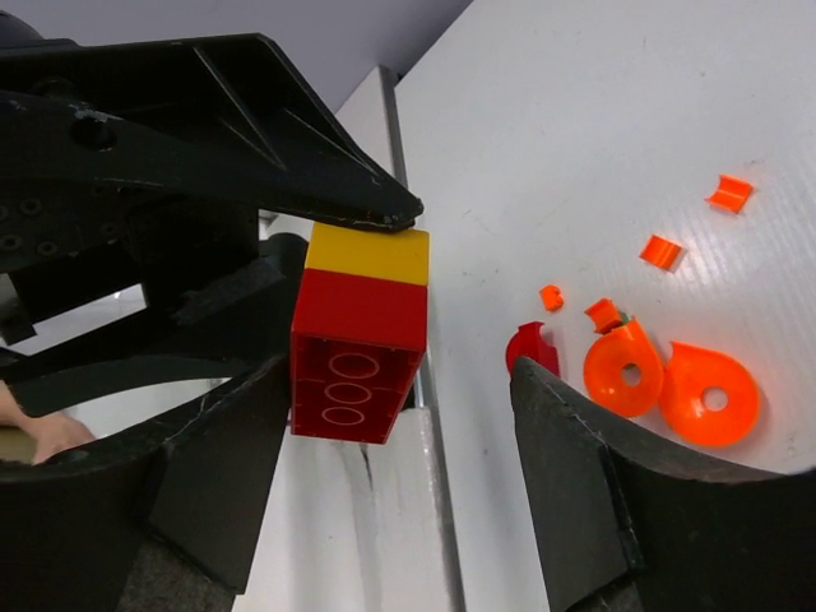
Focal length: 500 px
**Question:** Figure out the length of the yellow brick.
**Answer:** That's around 3.0 cm.

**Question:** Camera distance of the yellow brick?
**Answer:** That's 12.8 cm.

